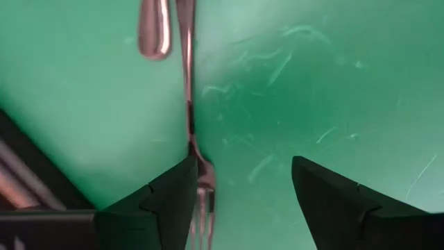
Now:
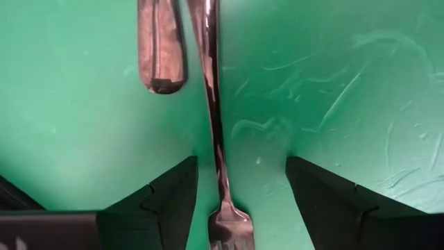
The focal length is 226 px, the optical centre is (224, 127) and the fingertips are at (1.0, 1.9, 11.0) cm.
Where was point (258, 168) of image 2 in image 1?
[220, 125]
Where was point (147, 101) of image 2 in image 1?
[141, 66]
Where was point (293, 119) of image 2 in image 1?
[245, 86]
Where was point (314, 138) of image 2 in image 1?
[260, 100]
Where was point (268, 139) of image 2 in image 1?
[227, 98]
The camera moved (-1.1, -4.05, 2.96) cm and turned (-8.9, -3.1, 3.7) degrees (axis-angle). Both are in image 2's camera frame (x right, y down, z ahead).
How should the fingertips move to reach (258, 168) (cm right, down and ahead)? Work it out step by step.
In image 1: (220, 125)
Lens distortion: small
Corrected for the turn = (220, 125) rotated by (8.9, 3.1, -3.7) degrees = (231, 89)
Parallax in y = 89 - 168 = -79 px
Pixels from centre = 89 - 127 = -38 px
Depth = (focal length · move down - pixels from centre · move ahead) / parallax = (226 · (-4.05) - (-38) · 2.96) / (-79) = (-915.3 - (-112.48)) / (-79) = -802.82 / (-79) = 10.2 cm
Right of the camera = (x - centre x) · depth / focal length = (258 - 224) · 10.2 / 226 = 1.5 cm
Down from the camera = (y - centre y) · depth / focal length = (168 - 127) · 10.2 / 226 = 1.9 cm
Offset = (right, down, depth) - fingertips = (1.5, 1.9, 10.2) - (1.0, 1.9, 11.0) = (0.5, 0.0, -0.8) cm
Between the fingers? yes
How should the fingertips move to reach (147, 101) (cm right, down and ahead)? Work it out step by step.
In image 1: (141, 66)
Lens distortion: small
Corrected for the turn = (141, 66) rotated by (8.9, 3.1, -3.7) degrees = (146, 33)
Parallax in y = 33 - 101 = -68 px
Pixels from centre = 33 - 127 = -94 px
Depth = (focal length · move down - pixels from centre · move ahead) / parallax = (226 · (-4.05) - (-94) · 2.96) / (-68) = (-915.3 - (-278.24)) / (-68) = -637.06 / (-68) = 9.4 cm
Right of the camera = (x - centre x) · depth / focal length = (147 - 224) · 9.4 / 226 = -3.2 cm
Down from the camera = (y - centre y) · depth / focal length = (101 - 127) · 9.4 / 226 = -1.1 cm
Offset = (right, down, depth) - fingertips = (-3.2, -1.1, 9.4) - (1.0, 1.9, 11.0) = (-4.2, -3.0, -1.6) cm
Between the fingers? no
